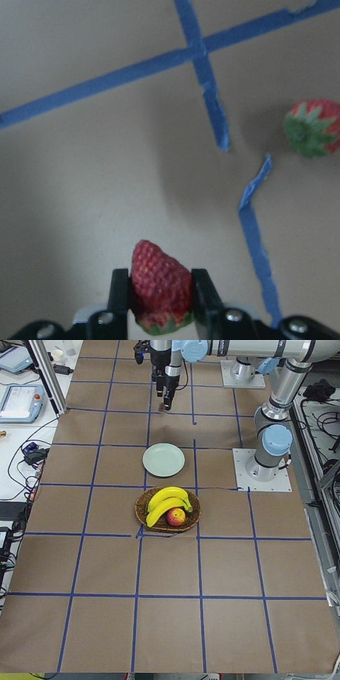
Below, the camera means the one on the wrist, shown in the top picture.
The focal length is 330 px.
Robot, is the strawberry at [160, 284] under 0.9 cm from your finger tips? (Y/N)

N

